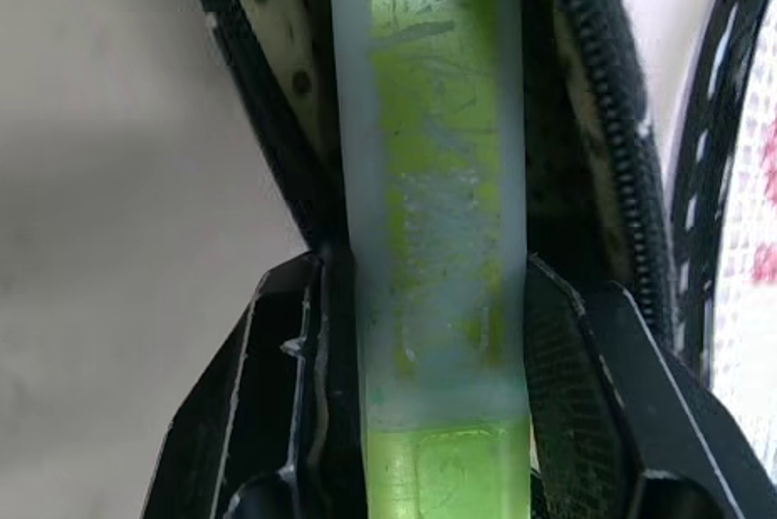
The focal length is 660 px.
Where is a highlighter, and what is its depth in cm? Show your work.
Location: (430, 202)
Edge pixels: (349, 229), (525, 220)
Apparent size = √((525 − 349)² + (229 − 220)²) = 176 px
Real size ≈ 2.3 cm
Distance = focal length × real size / apparent size = 660 × 2.3 / 176 = 8.6 cm
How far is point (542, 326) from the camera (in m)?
0.083
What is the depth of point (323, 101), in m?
0.101
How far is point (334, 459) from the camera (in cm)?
6.1
